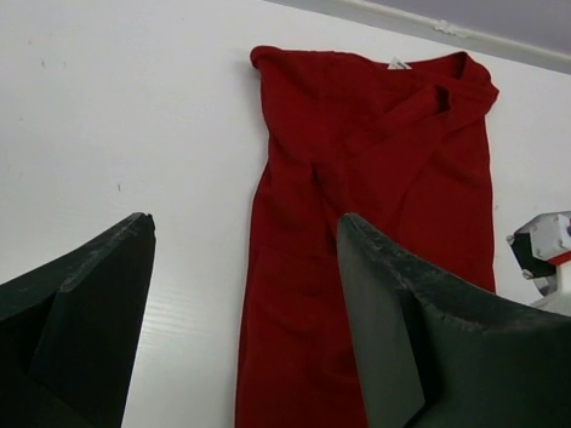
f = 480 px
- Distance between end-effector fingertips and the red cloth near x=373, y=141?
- around 0.328 metres
